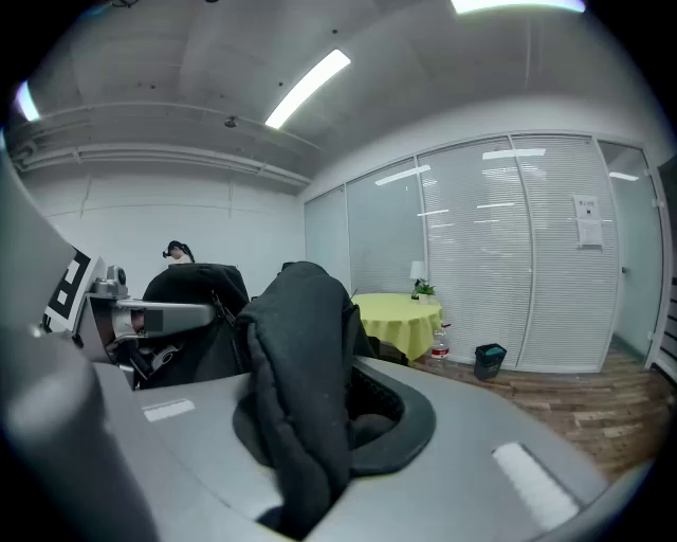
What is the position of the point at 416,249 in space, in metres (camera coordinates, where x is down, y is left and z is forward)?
(-0.258, -0.899, 1.748)

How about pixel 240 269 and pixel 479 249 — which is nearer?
pixel 479 249

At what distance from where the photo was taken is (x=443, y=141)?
135.7 cm

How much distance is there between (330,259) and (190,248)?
2248 mm

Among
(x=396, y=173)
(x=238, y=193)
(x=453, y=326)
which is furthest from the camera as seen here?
(x=238, y=193)

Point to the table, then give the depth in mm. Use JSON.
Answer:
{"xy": [396, 317], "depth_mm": 1057}

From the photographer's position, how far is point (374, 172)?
2018 millimetres

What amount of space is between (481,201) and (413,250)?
91.9cm

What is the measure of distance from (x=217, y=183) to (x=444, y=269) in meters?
3.583

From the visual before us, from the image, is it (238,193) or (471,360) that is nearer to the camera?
(471,360)

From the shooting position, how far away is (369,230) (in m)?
2.149

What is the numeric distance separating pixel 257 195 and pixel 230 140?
114.8 cm

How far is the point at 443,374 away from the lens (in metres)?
1.289

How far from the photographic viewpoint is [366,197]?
2150mm

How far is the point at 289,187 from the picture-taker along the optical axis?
310.6 cm

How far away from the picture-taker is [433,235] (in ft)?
5.271

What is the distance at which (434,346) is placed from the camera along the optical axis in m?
1.383

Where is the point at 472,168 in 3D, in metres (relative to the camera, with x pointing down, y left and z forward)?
(-1.090, -1.414, 1.228)
